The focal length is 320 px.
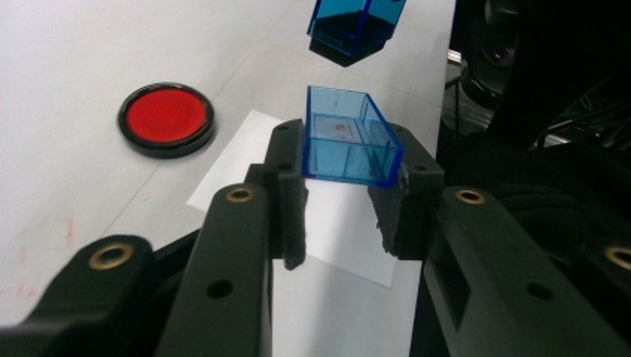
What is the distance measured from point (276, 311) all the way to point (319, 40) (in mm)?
150

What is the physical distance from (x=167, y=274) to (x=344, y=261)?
0.519 feet

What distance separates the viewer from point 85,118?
9.65 inches

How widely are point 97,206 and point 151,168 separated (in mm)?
41

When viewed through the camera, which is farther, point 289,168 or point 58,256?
point 58,256

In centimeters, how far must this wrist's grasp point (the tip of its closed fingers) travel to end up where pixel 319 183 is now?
14.1

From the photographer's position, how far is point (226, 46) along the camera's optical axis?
322 mm

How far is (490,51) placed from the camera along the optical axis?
0.825 m

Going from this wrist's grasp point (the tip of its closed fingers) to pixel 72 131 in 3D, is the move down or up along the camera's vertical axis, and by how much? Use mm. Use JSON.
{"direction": "up", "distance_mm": 30}

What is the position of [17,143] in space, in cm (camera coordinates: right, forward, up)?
(-20.9, 22.4, 2.5)

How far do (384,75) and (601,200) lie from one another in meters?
0.230

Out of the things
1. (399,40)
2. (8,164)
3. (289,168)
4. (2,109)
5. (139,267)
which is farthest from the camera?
(399,40)

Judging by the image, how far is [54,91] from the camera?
0.835 feet

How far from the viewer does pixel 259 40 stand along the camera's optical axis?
33.6 cm

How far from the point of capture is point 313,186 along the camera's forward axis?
24.5 cm

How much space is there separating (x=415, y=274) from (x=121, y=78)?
0.933 feet

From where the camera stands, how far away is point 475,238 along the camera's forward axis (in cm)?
6.4

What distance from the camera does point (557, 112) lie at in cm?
42.5

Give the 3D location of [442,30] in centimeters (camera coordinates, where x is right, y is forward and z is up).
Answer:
(16.7, 42.3, 19.5)

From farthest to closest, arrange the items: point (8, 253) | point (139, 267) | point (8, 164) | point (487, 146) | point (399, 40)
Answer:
point (399, 40) → point (487, 146) → point (8, 164) → point (8, 253) → point (139, 267)

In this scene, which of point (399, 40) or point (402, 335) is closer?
point (402, 335)

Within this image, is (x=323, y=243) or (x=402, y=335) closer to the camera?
(x=402, y=335)

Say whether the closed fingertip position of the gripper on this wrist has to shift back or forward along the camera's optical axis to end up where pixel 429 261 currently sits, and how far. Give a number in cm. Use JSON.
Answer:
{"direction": "back", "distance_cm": 2.0}

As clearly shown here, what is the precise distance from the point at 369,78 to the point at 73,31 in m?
0.284

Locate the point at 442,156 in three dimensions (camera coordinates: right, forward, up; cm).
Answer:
(12.0, 30.4, 2.1)

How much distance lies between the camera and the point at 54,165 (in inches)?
8.63

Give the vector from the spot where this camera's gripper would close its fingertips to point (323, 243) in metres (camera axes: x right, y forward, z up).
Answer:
(0.001, 0.114, -0.049)
